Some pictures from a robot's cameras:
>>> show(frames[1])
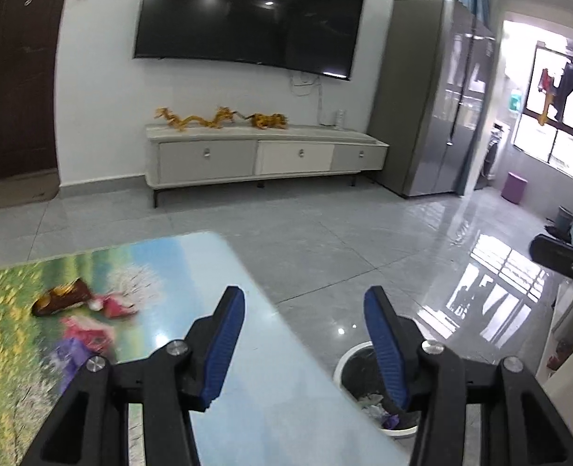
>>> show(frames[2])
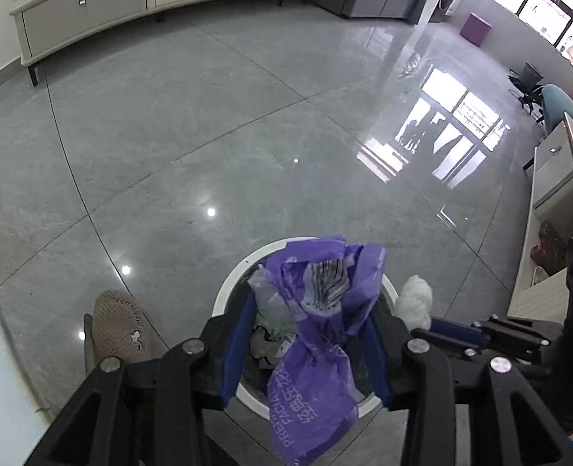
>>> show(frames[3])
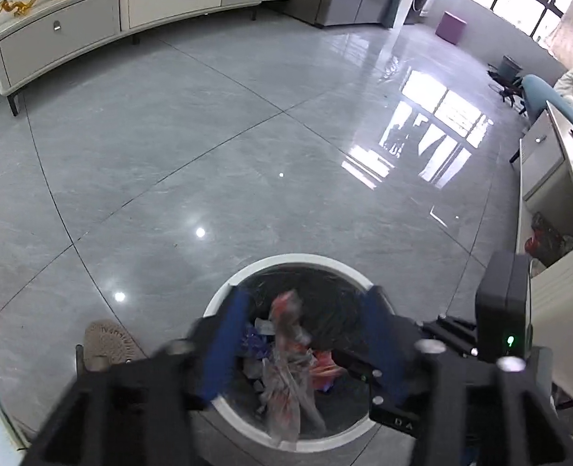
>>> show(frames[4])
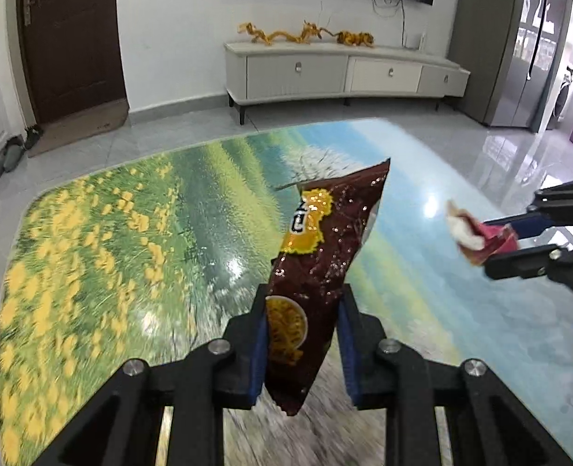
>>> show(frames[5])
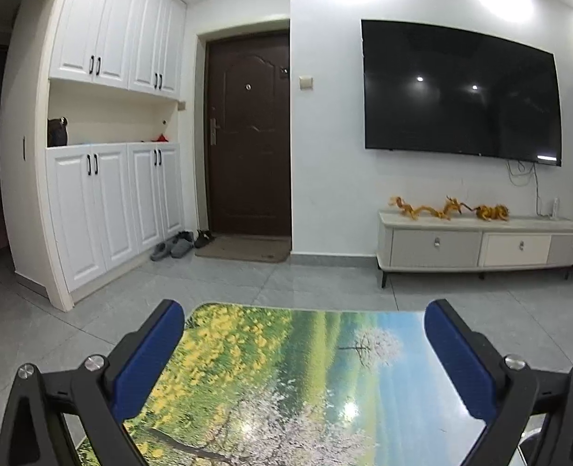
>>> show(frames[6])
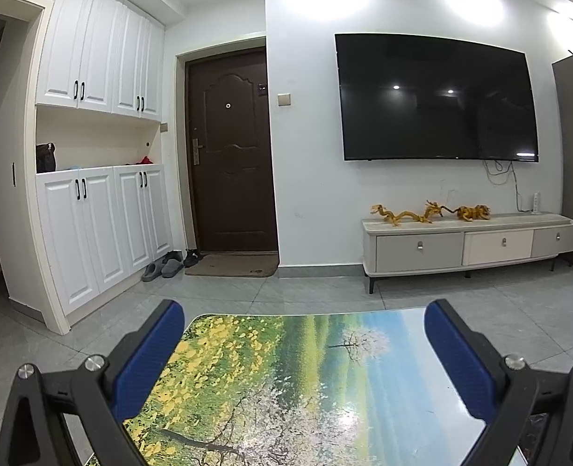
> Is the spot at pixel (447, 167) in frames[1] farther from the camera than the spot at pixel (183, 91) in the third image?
yes
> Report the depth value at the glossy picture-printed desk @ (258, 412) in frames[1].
around 0.27 metres
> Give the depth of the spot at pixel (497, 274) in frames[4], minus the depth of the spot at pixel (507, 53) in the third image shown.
-2.05 metres
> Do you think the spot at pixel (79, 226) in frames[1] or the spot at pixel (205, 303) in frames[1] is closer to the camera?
the spot at pixel (205, 303) in frames[1]
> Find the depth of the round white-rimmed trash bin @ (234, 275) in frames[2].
around 0.34 metres
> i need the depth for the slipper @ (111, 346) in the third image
around 0.42 metres
